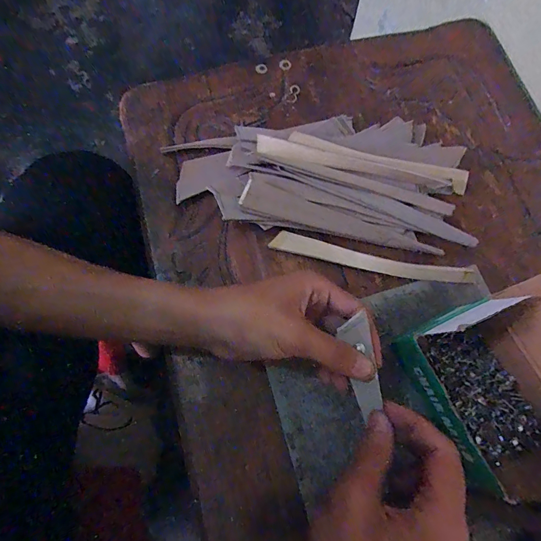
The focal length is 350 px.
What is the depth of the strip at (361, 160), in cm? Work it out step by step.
Edges: (257, 139), (468, 180)
Actual size ≈ 21.0 cm
Size in pixels = sqrt((468 - 257)^2 + (180 - 139)^2) = 215 px
Distance from the camera = focal length * actual size / size in pixels = 350 * 21.0 / 215 = 34.2 cm
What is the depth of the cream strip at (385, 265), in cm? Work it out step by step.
Edges: (270, 241), (477, 280)
Actual size ≈ 19.3 cm
Size in pixels = sqrt((477 - 270)^2 + (280 - 241)^2) = 211 px
Distance from the camera = focal length * actual size / size in pixels = 350 * 19.3 / 211 = 32.0 cm
